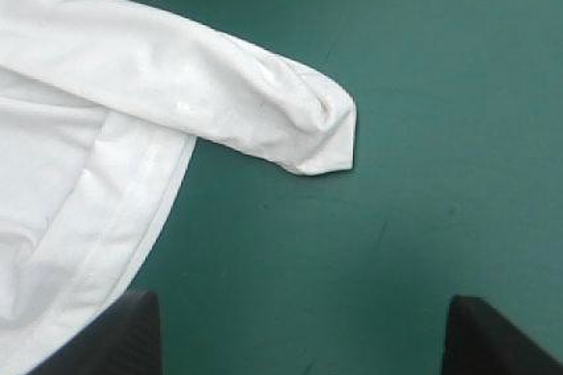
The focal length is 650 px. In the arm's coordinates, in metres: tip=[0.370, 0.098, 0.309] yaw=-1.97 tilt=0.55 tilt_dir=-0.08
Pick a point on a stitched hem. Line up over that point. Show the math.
Stitched hem: pixel (116, 239)
Spot straight below the gripper: (375, 298)
Offset right in the image ≈ -0.144 m
Offset up in the image ≈ 0.029 m
Image right, in the arm's axes = (cos(yaw), sin(yaw)) = (cos(-1.97), sin(-1.97)) = (-0.389, -0.921)
Image up, in the arm's axes = (-sin(yaw), cos(yaw)) = (0.921, -0.389)
Move = offset right * image right + offset up * image up = -0.144 * (-0.389, -0.921) + 0.029 * (0.921, -0.389) = (0.083, 0.121) m
New position = tip + move = (0.370, 0.098) + (0.083, 0.121) = (0.453, 0.219) m
Distance to move = sqrt(0.083^2 + 0.121^2) = 0.147 m
Lined up already (within 0.02 m)? 0.147 >= 0.02, so no
